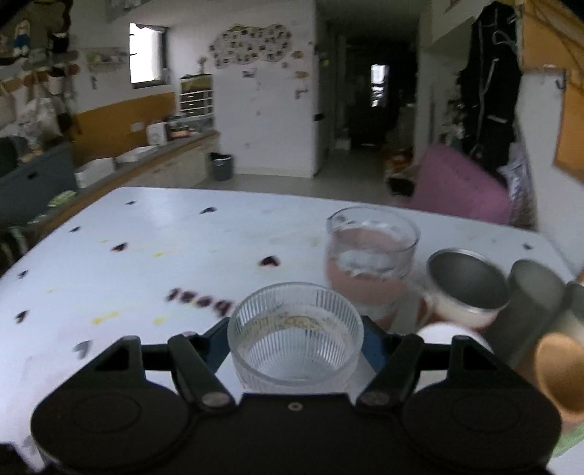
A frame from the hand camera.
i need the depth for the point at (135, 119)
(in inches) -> Looks like 82.4 in.
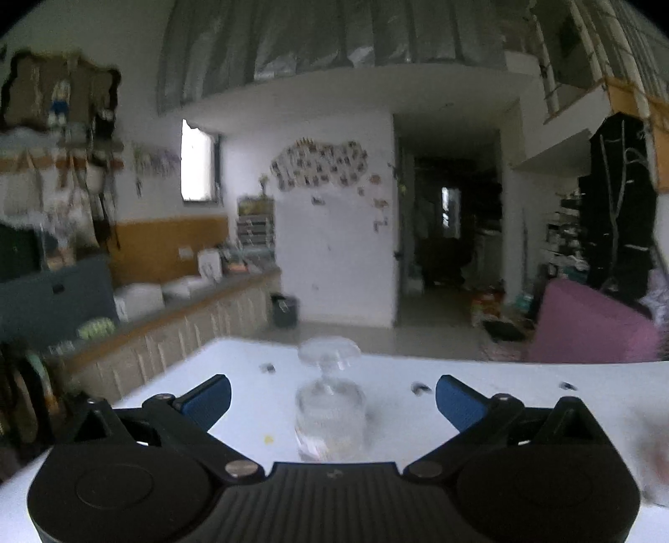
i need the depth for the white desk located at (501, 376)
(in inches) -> Looks like 18.0 in.
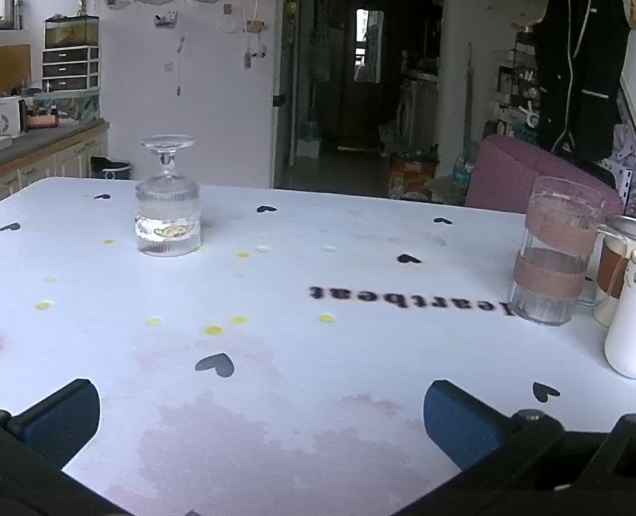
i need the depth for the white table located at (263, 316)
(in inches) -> Looks like 16.2 in.
